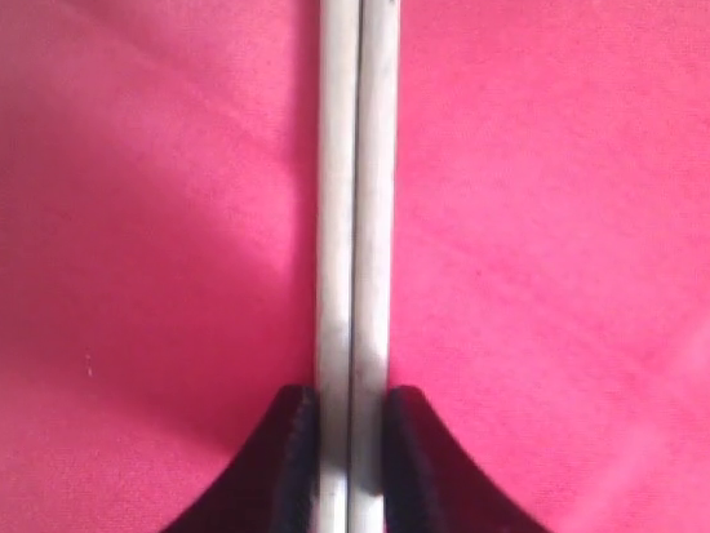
What's the camera depth reading for the surface at x=425, y=349?
A: 12 centimetres
B: 7 centimetres
C: 4 centimetres
=> A
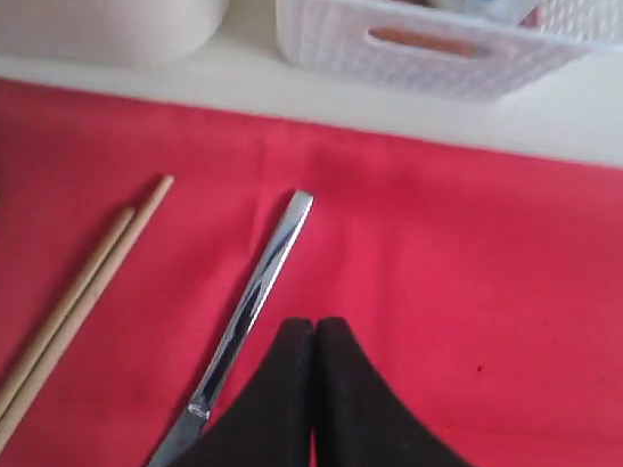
What's the camera depth reading for the surface at x=111, y=127?
A: 26 centimetres
B: 46 centimetres
=> A
